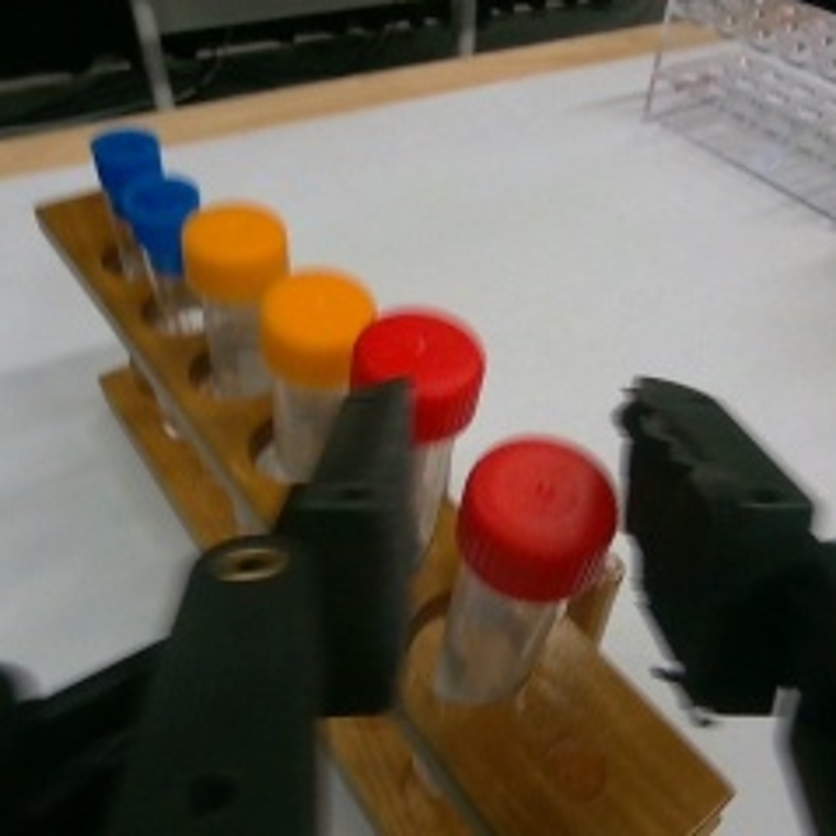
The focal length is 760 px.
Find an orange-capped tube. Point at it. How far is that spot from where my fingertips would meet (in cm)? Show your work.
Where the fingertips would meet: pixel (516, 467), depth ~ 11.4 cm
Orange-capped tube: pixel (236, 264), depth ~ 15.8 cm
Ahead = object depth - fingertip depth = 15.8 - 11.4 = 4.4 cm
Right of the fingertips ~ -5.4 cm
Down from the fingertips ~ -3.9 cm
Total distance = sqrt(ahead**2 + right**2 + down**2) = sqrt(4.4**2 + (-5.4)**2 + (-3.9)**2) = 8.0 cm
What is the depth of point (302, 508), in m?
0.07
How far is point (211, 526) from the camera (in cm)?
23.4
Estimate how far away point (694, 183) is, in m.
0.44
